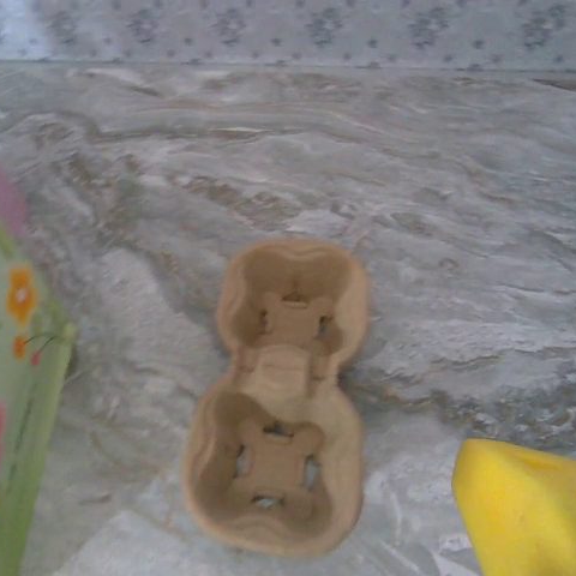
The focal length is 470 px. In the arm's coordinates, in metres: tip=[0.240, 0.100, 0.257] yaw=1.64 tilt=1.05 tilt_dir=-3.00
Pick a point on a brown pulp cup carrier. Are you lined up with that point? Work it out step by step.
Brown pulp cup carrier: pixel (283, 397)
Going straight down, the gripper lands at: (271, 555)
Offset right in the image ~ 0.014 m
Offset up in the image ~ 0.089 m
Image right, in the arm's axes = (cos(yaw), sin(yaw)) = (cos(1.64), sin(1.64)) = (-0.069, 0.998)
Image up, in the arm's axes = (-sin(yaw), cos(yaw)) = (-0.998, -0.069)
Move = offset right * image right + offset up * image up = 0.014 * (-0.069, 0.998) + 0.089 * (-0.998, -0.069) = (-0.090, 0.008) m
New position = tip + move = (0.240, 0.100) + (-0.090, 0.008) = (0.150, 0.108) m
Distance to move = sqrt((-0.090)**2 + 0.008**2) = 0.090 m
Lined up (within 0.02 m)? 0.090 >= 0.02, so no
